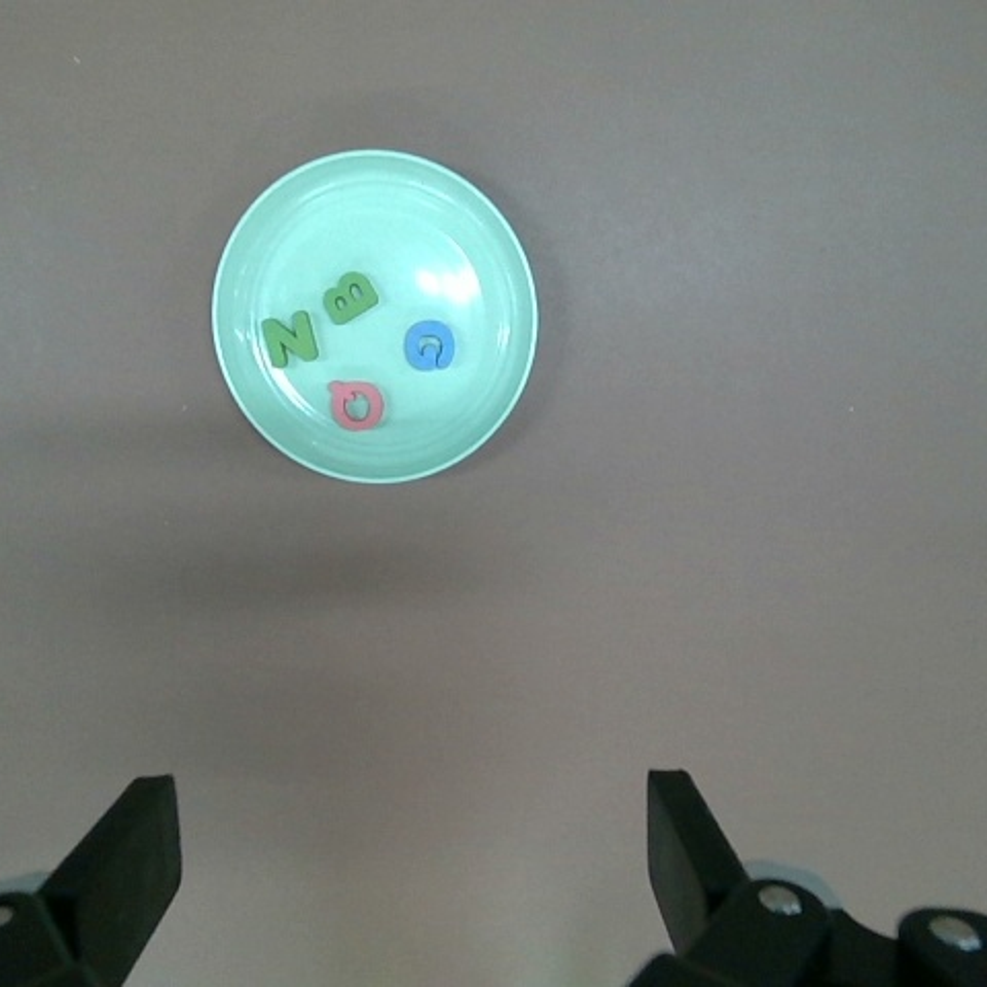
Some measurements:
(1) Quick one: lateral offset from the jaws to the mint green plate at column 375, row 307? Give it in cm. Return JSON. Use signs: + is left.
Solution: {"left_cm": 4.3}
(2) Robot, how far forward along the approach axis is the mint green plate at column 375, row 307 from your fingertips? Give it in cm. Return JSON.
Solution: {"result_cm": 35.6}
